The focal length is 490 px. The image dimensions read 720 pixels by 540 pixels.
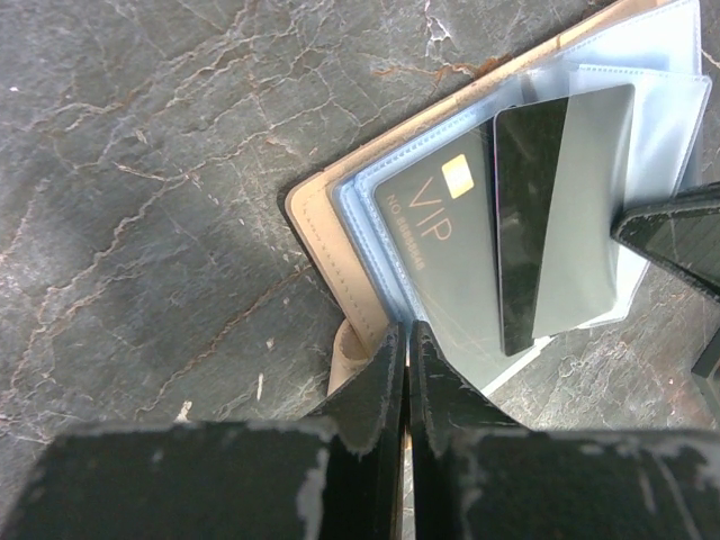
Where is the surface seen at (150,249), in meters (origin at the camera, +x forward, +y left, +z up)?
(0.119, 0.048, 0.005)

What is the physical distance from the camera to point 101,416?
0.125 m

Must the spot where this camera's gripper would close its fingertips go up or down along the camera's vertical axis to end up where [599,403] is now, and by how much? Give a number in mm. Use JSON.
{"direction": "down", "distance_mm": 45}

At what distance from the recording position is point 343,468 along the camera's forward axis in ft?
0.135

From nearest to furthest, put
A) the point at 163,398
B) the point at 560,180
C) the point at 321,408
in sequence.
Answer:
the point at 321,408 < the point at 163,398 < the point at 560,180

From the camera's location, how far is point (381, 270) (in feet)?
0.462

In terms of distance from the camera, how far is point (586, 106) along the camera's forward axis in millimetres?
144

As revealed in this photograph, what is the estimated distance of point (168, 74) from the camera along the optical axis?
0.111 meters

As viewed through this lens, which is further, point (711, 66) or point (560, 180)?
point (711, 66)

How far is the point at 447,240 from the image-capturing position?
148 millimetres

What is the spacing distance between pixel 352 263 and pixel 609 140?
0.093m

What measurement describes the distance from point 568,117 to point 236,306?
0.112 meters

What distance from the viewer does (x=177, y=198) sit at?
11.9 centimetres

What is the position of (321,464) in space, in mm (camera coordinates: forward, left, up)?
(33, 3, -13)

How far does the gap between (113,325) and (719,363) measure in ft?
0.956

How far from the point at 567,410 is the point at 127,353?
0.178m

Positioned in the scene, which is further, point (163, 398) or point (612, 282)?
point (612, 282)

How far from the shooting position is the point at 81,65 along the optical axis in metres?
0.105

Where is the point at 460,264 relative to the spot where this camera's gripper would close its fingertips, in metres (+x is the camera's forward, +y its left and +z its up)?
(0.005, -0.018, 0.021)

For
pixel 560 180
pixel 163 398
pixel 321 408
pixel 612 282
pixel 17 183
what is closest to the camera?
pixel 321 408

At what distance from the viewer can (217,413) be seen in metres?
0.137

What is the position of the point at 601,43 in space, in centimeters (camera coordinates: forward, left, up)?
(15.5, -8.1, 7.6)

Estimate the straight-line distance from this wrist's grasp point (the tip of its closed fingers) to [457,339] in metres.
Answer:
0.024

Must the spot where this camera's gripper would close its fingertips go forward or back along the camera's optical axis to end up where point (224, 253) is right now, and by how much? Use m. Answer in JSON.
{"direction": "back", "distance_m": 0.021}

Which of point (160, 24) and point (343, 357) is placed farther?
point (343, 357)

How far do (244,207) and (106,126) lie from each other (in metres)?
0.033

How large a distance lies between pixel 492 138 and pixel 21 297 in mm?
125
